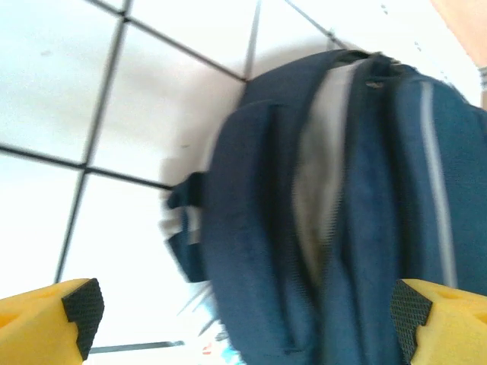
Lateral offset direction of the large dark navy fabric backpack located at x=365, y=229 relative to the TCP: left or right?
Right
Project the fingertip-to-large dark navy fabric backpack located at x=365, y=229 vector onto the approach axis: how long is it in centimeters?
About 7.6 centimetres
